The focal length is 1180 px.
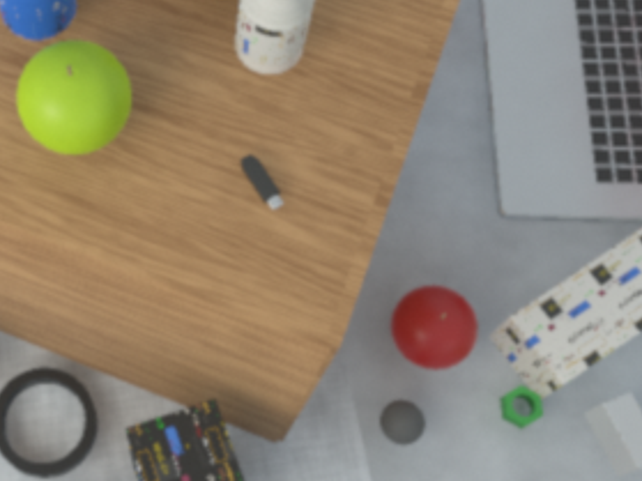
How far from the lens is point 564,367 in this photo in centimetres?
109.7

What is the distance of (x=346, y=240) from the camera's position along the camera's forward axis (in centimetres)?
77.4

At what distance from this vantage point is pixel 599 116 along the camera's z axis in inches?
49.11

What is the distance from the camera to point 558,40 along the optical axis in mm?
1271
